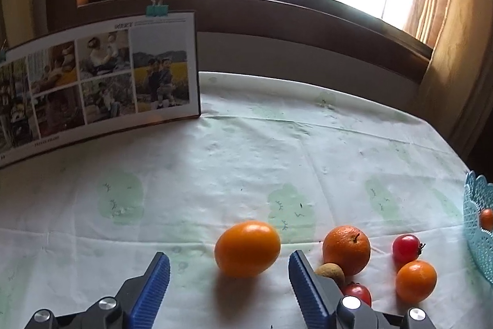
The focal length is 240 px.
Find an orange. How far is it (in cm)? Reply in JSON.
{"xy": [247, 249], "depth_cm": 14.4}
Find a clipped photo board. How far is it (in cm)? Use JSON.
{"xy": [80, 83], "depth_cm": 21.8}
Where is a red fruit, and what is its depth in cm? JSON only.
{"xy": [408, 247], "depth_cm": 16.7}
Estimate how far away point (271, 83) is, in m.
0.368
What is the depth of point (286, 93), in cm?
37.1
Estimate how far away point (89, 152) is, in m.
0.240
